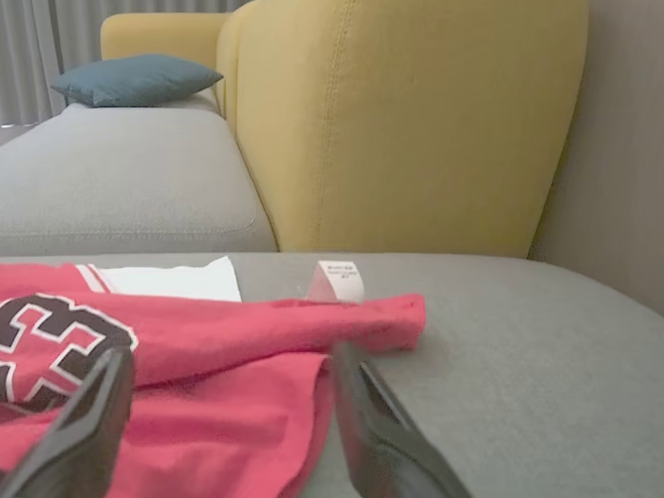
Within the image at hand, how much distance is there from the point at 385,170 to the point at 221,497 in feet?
1.531

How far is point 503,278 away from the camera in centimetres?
48.2

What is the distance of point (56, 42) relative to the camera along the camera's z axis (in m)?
3.244

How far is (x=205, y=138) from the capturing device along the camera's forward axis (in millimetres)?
1103

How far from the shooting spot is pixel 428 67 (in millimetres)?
568

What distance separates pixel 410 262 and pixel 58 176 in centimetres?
53.5

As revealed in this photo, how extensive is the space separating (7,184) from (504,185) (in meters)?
0.673

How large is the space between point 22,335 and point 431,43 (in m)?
0.492

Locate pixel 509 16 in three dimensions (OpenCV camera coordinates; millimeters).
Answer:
(173, -231, 573)

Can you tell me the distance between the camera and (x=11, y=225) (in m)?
0.575

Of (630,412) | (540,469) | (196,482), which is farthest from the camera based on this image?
(630,412)

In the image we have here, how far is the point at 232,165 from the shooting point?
3.055 ft

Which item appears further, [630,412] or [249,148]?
[249,148]

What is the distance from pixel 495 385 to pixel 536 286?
0.193 meters

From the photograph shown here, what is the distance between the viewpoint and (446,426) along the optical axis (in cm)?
26.2

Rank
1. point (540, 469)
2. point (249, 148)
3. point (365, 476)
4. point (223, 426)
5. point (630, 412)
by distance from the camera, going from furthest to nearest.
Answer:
point (249, 148) > point (630, 412) > point (540, 469) > point (223, 426) > point (365, 476)

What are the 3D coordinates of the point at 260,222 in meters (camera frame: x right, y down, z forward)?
(-0.103, -0.038, 0.713)

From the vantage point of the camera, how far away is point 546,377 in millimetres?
321

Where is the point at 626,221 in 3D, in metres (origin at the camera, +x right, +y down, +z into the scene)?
(0.305, -0.025, 0.594)

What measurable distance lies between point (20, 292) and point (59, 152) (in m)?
0.660

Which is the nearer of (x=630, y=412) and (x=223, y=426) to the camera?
(x=223, y=426)

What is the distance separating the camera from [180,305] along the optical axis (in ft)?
0.855
